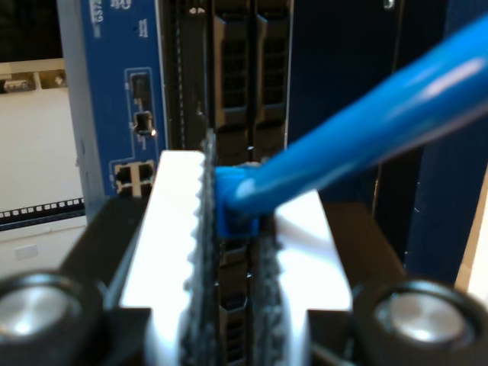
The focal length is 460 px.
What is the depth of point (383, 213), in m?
0.420
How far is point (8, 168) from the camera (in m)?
2.644
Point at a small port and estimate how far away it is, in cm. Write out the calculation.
Pixel: (142, 118)
Edge pixels: (144, 111), (144, 135)
Apparent size = 135 − 111 = 24 px
True size ≈ 1.6 cm
Distance = focal length × true size ÷ apparent size = 460 × 1.6 ÷ 24 = 30.7 cm
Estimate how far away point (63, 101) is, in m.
2.860
